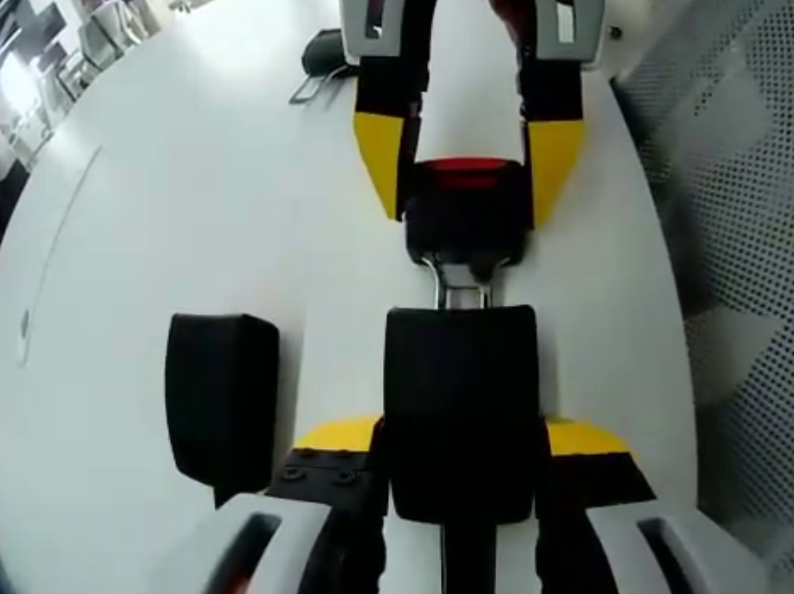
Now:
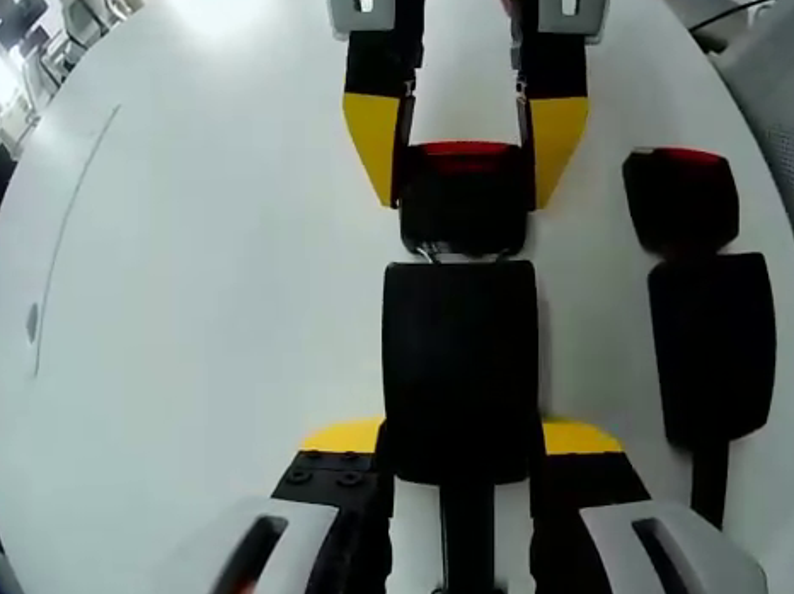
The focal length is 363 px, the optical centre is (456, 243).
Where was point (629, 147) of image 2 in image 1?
hidden
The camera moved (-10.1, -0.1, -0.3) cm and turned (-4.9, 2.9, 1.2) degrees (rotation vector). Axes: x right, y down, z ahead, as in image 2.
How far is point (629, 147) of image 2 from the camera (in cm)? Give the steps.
Same point in image 1: hidden, so can't triangulate
Depth by eye ≈ 17.7 cm
